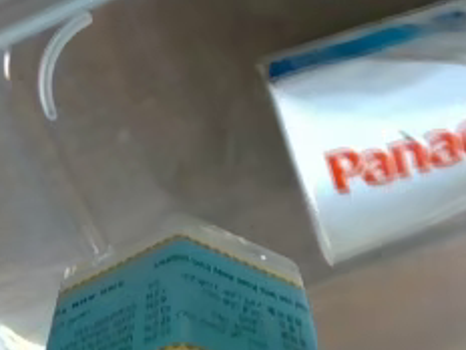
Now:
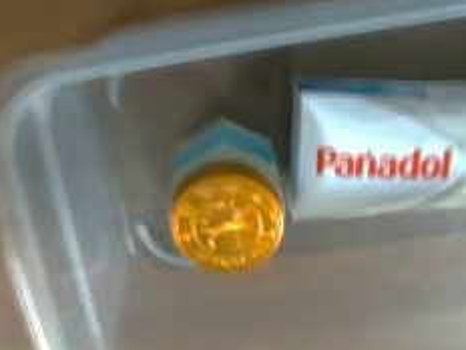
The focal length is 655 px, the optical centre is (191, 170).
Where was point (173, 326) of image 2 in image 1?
out of view
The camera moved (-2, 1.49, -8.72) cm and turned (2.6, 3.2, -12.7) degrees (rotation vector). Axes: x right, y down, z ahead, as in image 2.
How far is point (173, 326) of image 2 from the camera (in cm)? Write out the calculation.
Match in image 1: out of view, so can't triangulate
Depth ~ 31.0 cm
